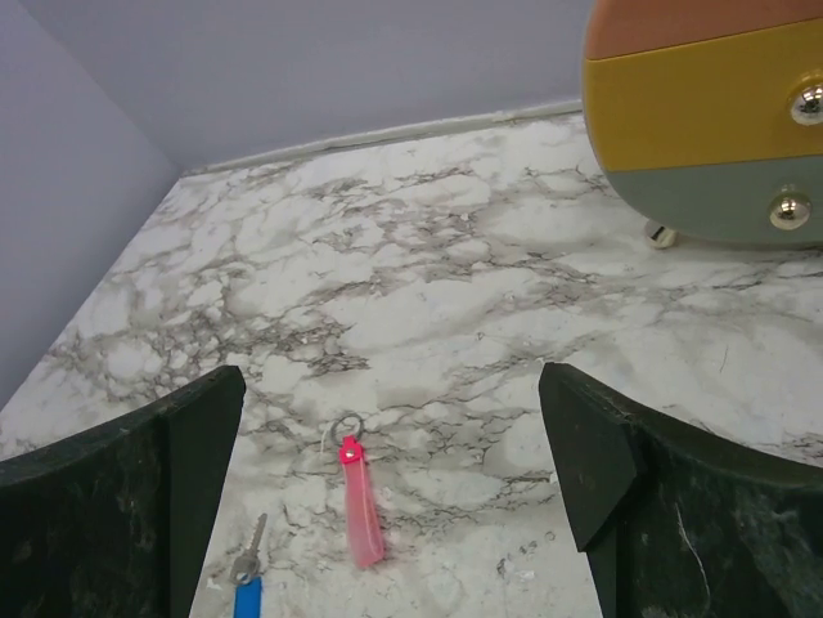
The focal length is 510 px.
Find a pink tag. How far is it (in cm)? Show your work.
Position in the image: (361, 514)
Edge pixels: (345, 437), (370, 565)
Size in pixels = √((370 - 345)² + (565 - 437)²) = 130 px
Actual size ≈ 9.9 cm
Depth = focal length · actual size / size in pixels = 510 · 9.9 / 130 = 38.8 cm
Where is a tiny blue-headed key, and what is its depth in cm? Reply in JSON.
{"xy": [247, 565], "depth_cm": 38.4}
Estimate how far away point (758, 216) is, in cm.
33.2
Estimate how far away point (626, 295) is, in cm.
39.2
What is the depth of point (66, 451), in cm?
8.4
